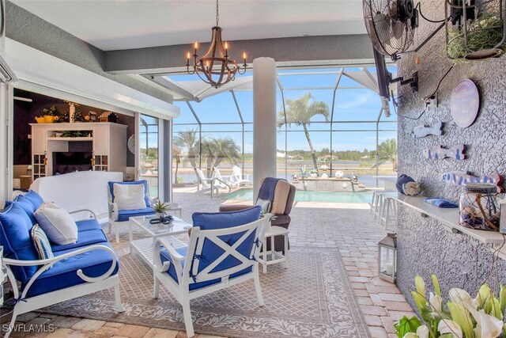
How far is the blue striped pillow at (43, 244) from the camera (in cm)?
209.4
